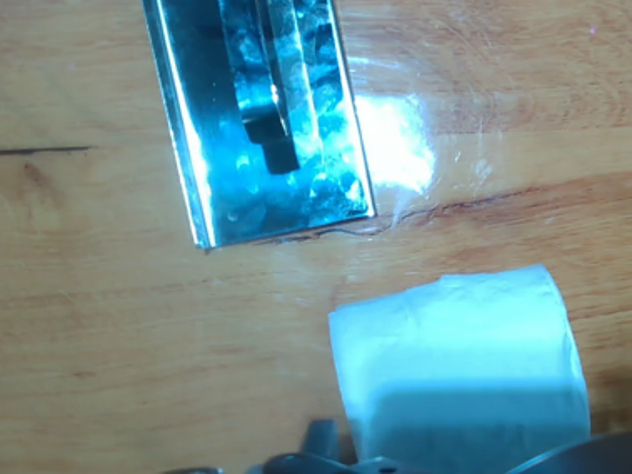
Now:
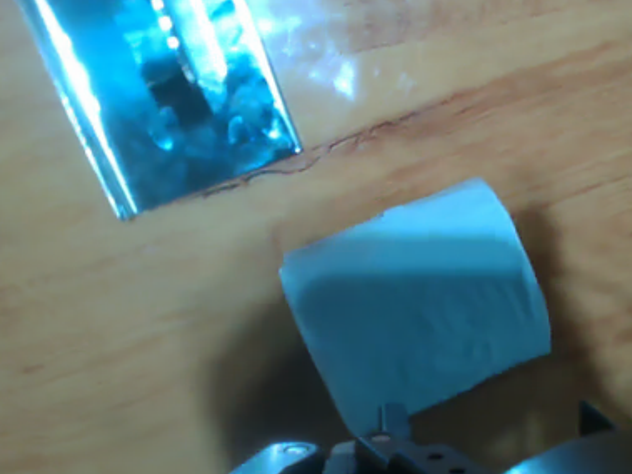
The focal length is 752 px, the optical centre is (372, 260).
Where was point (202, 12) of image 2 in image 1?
[308, 78]
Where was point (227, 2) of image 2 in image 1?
[332, 72]
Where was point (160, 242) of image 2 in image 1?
[227, 278]
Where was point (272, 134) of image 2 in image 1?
[350, 195]
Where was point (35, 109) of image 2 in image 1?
[145, 139]
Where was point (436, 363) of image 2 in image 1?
[464, 432]
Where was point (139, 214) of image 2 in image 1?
[215, 248]
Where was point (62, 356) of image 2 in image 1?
[114, 369]
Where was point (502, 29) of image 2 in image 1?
[585, 135]
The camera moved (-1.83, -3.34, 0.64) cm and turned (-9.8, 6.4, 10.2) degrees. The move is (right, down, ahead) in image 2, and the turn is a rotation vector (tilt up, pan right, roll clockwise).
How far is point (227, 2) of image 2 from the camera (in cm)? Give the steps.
Same point in image 1: (332, 72)
Lens distortion: small
Without the rotation = (332, 72) rotated by (9.8, -6.4, -10.2) degrees = (195, -57)
Shift in y = -57 - 2 = -59 px
Pixels from centre = -57 - 260 = -317 px
Depth = (focal length × move down - pixels from centre × move ahead) / shift = (752 × (-3.34) - (-317) × 0.64) / (-59) = (-2511.68 - (-202.88)) / (-59) = -2308.8 / (-59) = 39.1 cm
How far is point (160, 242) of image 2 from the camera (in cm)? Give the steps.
Same point in image 1: (227, 278)
Lens distortion: small
Without the rotation = (227, 278) rotated by (9.8, -6.4, -10.2) degrees = (130, 182)
Shift in y = 182 - 242 = -60 px
Pixels from centre = 182 - 260 = -78 px
Depth = (focal length × move down - pixels from centre × move ahead) / shift = (752 × (-3.34) - (-78) × 0.64) / (-60) = (-2511.68 - (-49.92)) / (-60) = -2461.76 / (-60) = 41.0 cm
